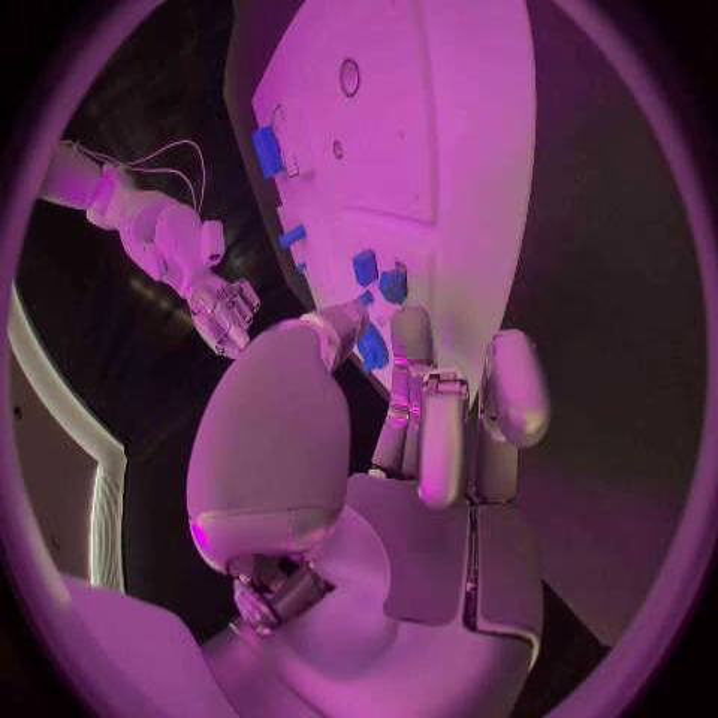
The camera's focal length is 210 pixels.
Query: Depth of the blue cylinder located at 269,150 from the viewer? (in cm) Roughly is fine.
Result: The camera is 20 cm from the blue cylinder located at 269,150.
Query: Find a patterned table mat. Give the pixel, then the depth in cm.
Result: I'd need a view that shows the patterned table mat, and this one doesn't.
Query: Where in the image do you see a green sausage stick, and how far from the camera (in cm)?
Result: I can't tell, because I don't see any green sausage stick.
